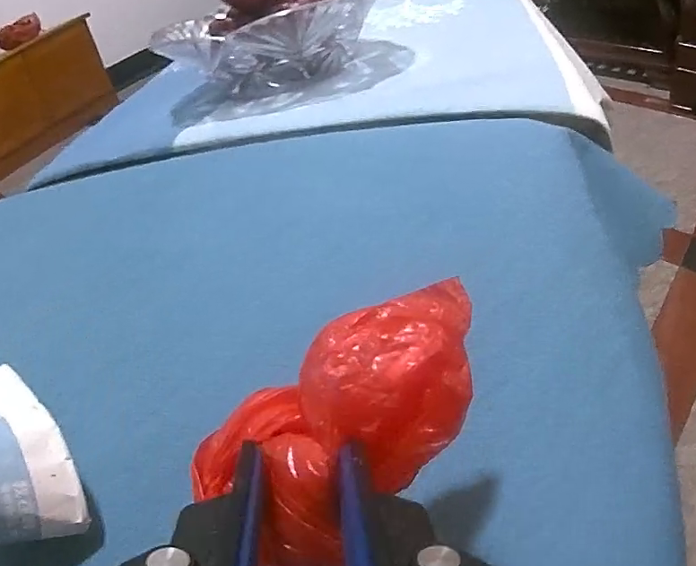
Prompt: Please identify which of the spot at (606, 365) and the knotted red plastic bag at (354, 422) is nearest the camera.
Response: Should be the knotted red plastic bag at (354, 422).

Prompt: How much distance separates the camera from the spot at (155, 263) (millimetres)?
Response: 326 millimetres.

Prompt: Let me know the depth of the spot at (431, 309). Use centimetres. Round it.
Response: Approximately 13 centimetres.

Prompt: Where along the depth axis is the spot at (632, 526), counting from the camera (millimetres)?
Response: About 145 millimetres from the camera.

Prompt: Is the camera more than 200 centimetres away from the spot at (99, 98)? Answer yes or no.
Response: Yes

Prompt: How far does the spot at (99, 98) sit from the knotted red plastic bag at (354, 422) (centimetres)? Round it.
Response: 313 centimetres or so.

